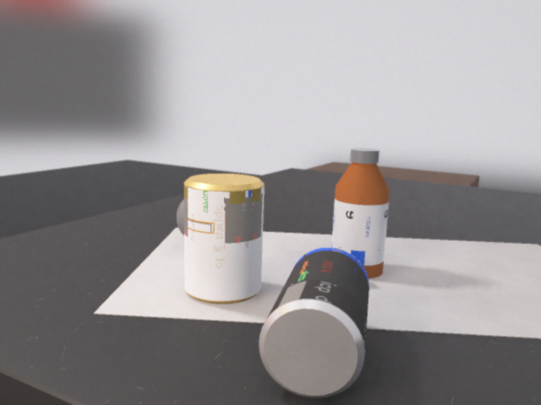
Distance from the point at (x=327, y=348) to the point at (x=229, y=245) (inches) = 6.4
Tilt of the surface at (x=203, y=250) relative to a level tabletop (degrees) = 90
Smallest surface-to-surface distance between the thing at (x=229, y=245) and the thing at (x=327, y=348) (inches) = 1.8
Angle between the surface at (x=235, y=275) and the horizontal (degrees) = 90
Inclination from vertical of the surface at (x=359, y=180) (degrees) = 31
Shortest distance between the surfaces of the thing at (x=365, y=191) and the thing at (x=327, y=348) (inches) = 4.3
